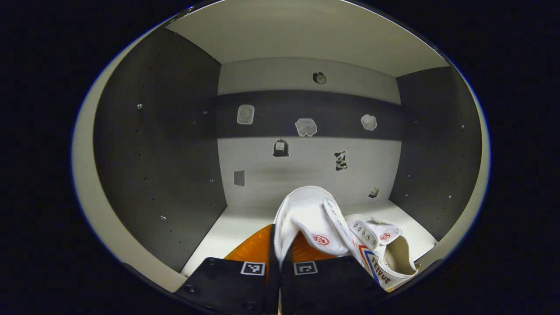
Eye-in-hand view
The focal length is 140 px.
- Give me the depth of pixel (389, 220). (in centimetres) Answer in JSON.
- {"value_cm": 23.3}
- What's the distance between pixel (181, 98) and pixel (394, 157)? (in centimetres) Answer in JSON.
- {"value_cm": 51.7}
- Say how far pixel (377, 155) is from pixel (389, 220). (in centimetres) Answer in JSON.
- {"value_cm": 19.9}
